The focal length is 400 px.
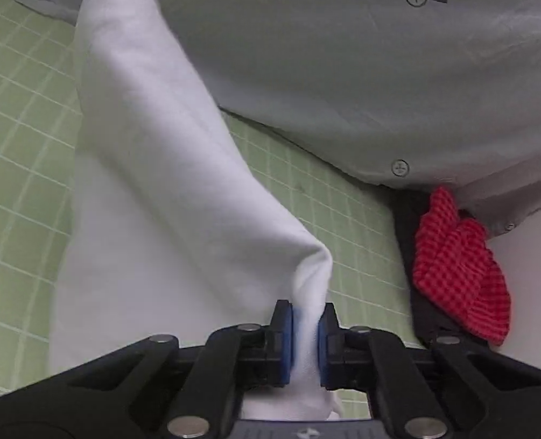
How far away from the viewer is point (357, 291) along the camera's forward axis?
19.56 inches

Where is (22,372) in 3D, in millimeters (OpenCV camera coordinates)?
(-168, 102, 221)

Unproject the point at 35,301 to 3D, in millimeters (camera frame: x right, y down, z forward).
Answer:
(-171, 59, 253)

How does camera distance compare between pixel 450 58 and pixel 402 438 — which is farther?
pixel 450 58

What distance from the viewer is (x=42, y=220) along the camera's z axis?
28.7cm

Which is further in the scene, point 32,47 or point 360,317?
point 360,317

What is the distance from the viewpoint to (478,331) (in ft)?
1.738

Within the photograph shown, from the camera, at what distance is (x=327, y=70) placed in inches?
18.73

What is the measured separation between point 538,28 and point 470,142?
0.204 metres

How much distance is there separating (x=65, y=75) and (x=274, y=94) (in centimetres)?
26.4

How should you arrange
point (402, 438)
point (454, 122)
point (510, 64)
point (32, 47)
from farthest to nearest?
point (454, 122) > point (510, 64) > point (32, 47) > point (402, 438)

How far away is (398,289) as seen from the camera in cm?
55.4

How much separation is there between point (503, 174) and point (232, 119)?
0.446 m

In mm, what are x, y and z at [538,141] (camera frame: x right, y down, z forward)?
(407, -120, 511)

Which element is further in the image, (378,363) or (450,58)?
(450,58)

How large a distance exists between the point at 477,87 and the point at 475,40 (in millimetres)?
74

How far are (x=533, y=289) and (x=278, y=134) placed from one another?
52.9cm

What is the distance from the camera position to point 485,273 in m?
0.610

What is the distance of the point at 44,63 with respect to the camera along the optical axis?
14.58 inches

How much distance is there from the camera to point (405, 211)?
2.068 feet

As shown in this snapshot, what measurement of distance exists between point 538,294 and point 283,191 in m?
0.502

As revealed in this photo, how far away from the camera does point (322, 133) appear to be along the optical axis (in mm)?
545

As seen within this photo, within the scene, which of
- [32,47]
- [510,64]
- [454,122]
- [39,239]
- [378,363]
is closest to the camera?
[378,363]
